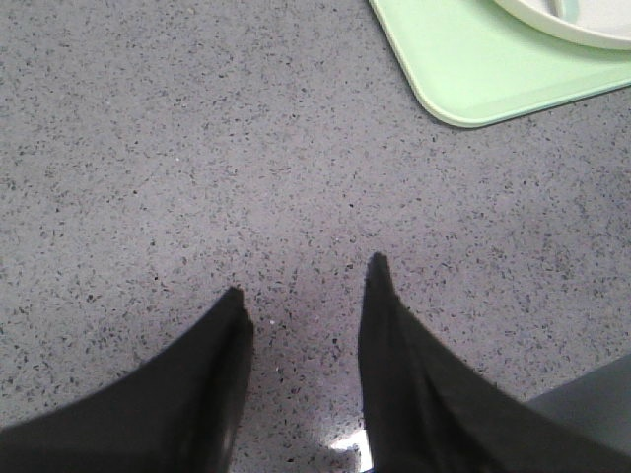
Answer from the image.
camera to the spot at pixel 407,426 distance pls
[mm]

85 millimetres.

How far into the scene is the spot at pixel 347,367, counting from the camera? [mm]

251 millimetres.

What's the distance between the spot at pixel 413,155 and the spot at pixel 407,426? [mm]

235 millimetres.

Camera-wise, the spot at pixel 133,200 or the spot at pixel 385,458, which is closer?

The spot at pixel 385,458.

